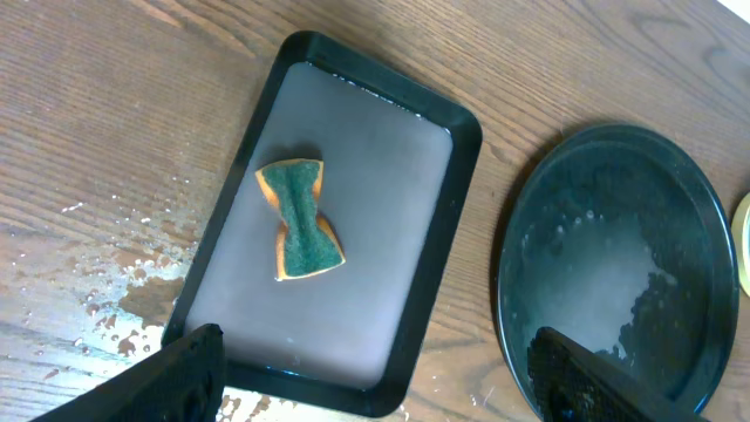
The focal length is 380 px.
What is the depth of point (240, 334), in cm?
30.1
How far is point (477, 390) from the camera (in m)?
0.37
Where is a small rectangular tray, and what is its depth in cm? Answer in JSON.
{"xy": [368, 223], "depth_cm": 34.1}
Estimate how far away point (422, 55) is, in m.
0.37
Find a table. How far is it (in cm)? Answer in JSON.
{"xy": [107, 141], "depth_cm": 28.2}
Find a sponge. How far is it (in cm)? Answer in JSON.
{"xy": [302, 220], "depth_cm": 29.3}
